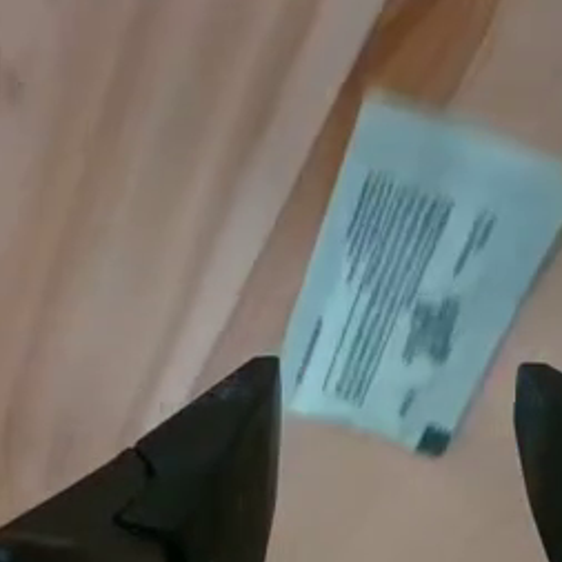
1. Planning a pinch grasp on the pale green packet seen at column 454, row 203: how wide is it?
Approx. 4 centimetres
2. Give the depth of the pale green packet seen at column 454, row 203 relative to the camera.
Approx. 13 centimetres
